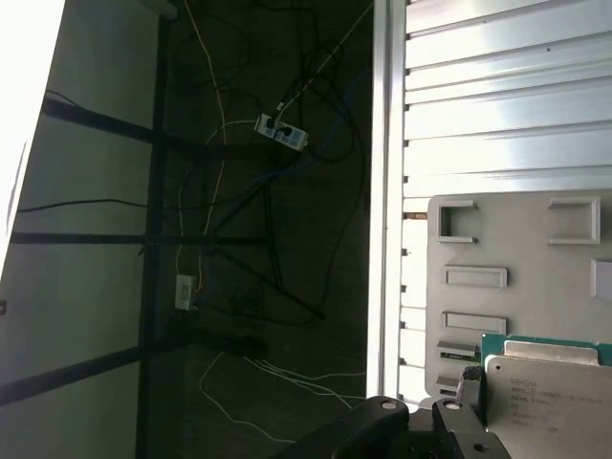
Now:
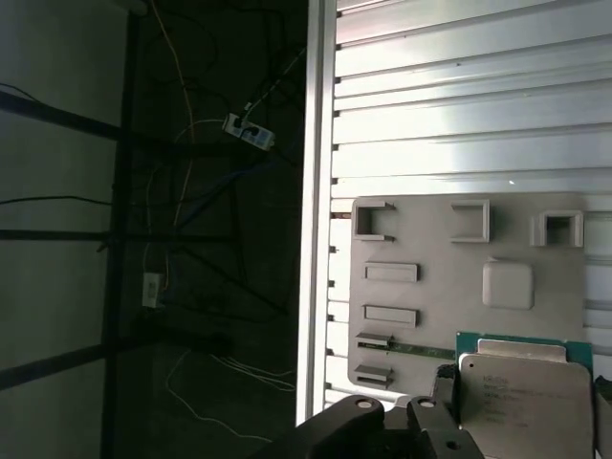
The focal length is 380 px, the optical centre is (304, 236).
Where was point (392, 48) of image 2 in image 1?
[471, 34]
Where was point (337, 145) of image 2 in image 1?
[407, 141]
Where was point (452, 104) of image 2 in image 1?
[545, 93]
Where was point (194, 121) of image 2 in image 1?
[226, 123]
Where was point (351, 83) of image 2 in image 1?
[423, 74]
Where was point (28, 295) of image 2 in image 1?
[67, 296]
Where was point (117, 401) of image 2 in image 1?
[151, 402]
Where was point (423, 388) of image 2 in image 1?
hidden
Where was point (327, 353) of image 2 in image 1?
[400, 363]
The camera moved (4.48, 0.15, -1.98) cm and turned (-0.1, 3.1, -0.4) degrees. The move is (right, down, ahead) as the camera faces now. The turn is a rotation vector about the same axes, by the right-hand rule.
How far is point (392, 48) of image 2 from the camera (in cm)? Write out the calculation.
Match in image 1: (471, 34)
Lens distortion: small
With the camera's turn undone = (471, 34) rotated by (0.1, -3.1, 0.4) degrees = (449, 39)
Shift in x = 449 - 392 = 57 px
Pixels from centre = 449 - 304 = 145 px
Depth = (focal length * move right - pixels from centre * move ahead) / shift = (380 * 4.48 - 145 * (-1.98)) / 57 = (1702.4 - (-287.1)) / 57 = 1989.5 / 57 = 34.9 cm
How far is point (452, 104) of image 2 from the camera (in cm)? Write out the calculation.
Match in image 1: (545, 93)
Lens distortion: small
With the camera's turn undone = (545, 93) rotated by (0.1, -3.1, 0.4) degrees = (518, 98)
Shift in x = 518 - 452 = 66 px
Pixels from centre = 518 - 304 = 214 px
Depth = (focal length * move right - pixels from centre * move ahead) / shift = (380 * 4.48 - 214 * (-1.98)) / 66 = (1702.4 - (-423.72)) / 66 = 2126.12 / 66 = 32.2 cm
